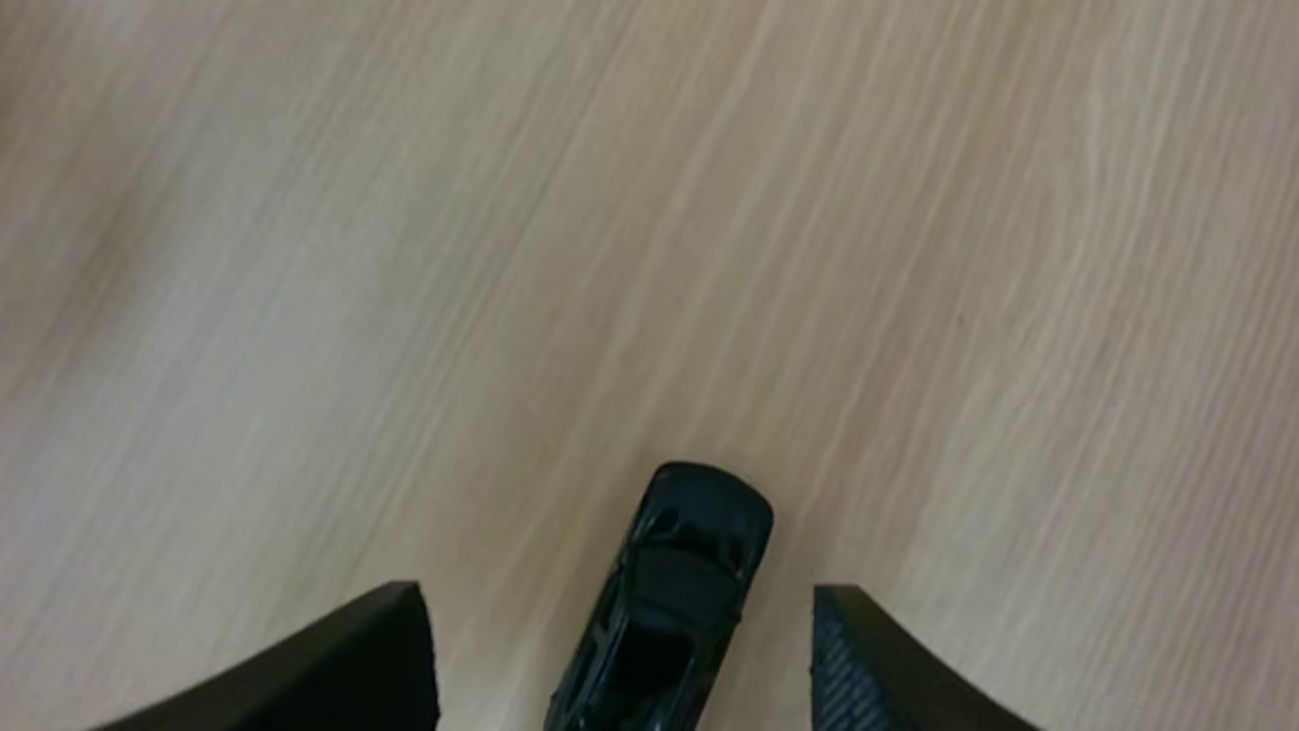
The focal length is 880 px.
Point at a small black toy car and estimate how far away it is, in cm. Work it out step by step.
Position in the image: (628, 707)
Edges: (595, 609), (718, 664)
Apparent size = sqrt((718 - 595)^2 + (664 - 609)^2) = 135 px
True size: about 2.6 cm
Depth = focal length * true size / apparent size = 880 * 2.6 / 135 = 16.9 cm
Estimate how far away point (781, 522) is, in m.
0.19
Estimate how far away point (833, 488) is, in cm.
19.3
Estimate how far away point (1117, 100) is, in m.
0.21
